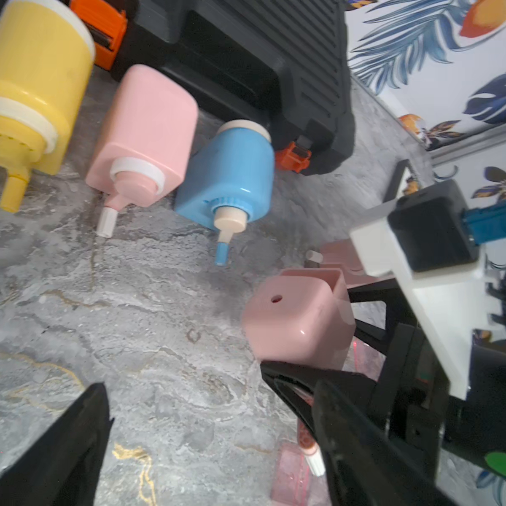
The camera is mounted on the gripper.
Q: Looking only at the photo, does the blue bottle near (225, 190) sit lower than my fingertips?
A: No.
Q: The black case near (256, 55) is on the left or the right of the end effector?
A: Right.
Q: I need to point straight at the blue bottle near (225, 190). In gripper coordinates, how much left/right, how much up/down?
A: Right by 0.9cm, then up by 2.3cm.
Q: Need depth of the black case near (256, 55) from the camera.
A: 26.4cm.
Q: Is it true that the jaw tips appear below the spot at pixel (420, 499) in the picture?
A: No.
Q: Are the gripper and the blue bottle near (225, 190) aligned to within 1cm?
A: No.
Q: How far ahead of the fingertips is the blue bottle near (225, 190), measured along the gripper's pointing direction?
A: 14.2cm.
